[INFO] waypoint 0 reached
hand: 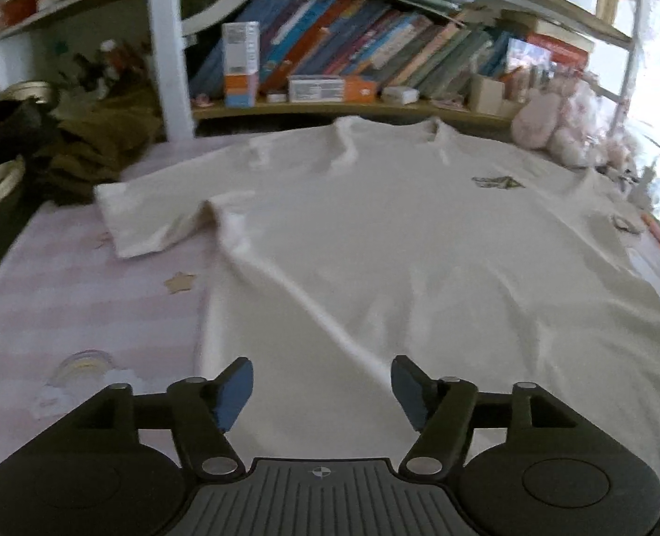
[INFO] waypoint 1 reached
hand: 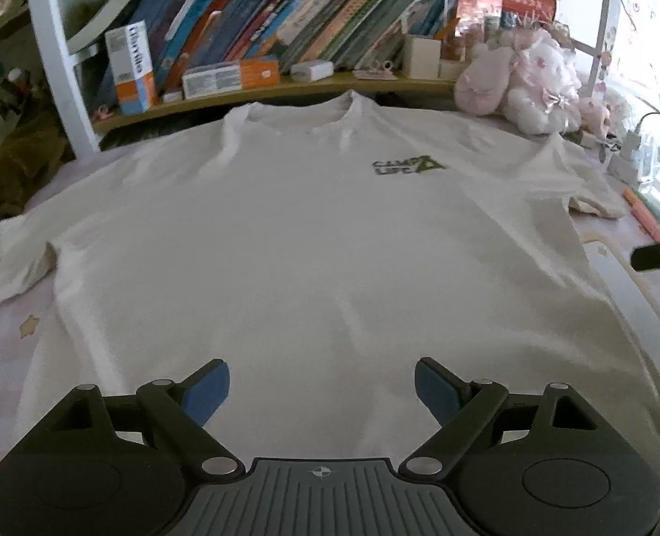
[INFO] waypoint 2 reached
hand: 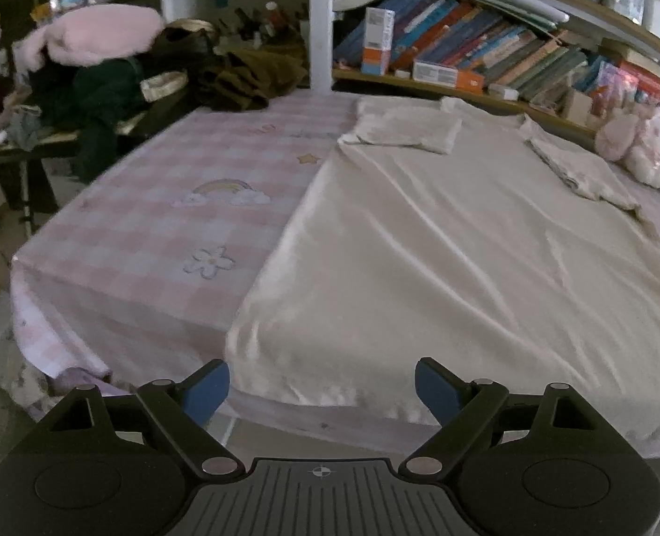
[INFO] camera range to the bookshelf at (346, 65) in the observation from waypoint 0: 0.539 metres
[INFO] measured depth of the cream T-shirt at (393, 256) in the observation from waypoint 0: 0.299 metres
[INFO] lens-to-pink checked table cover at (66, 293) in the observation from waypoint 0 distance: 0.249 metres
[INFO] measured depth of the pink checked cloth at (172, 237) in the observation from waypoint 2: 0.277 metres
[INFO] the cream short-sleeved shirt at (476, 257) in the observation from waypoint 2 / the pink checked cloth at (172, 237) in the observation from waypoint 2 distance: 0.255 metres
